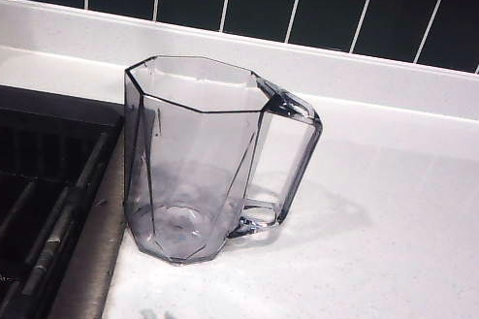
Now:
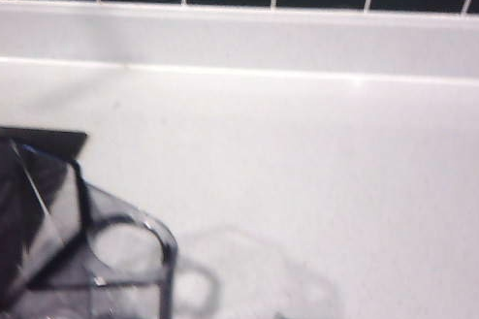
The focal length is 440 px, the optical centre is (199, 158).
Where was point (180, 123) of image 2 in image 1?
hidden
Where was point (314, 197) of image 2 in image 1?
[332, 162]
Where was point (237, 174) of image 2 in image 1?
[274, 145]
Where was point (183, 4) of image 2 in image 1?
[220, 32]
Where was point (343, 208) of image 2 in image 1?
[353, 170]
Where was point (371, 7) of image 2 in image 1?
[354, 51]
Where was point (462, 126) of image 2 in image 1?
[417, 136]
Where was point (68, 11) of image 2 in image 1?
[131, 24]
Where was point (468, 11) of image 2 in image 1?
[417, 62]
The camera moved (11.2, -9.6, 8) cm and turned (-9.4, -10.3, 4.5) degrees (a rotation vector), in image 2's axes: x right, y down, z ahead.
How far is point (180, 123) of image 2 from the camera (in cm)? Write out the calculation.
In image 1: hidden, so can't triangulate
Estimated depth: about 35.0 cm
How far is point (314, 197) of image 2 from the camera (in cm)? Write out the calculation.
In image 1: (332, 162)
Lens distortion: small
Corrected for the turn = (332, 162) rotated by (9.4, 10.3, -4.5) degrees = (424, 72)
Shift in y = 72 - 197 = -125 px
Pixels from centre = 72 - 158 = -86 px
Depth = (focal length * move down - pixels from centre * move ahead) / shift = (440 * (-9.6) - (-86) * 8) / (-125) = (-4224 - (-688)) / (-125) = -3536 / (-125) = 28.3 cm
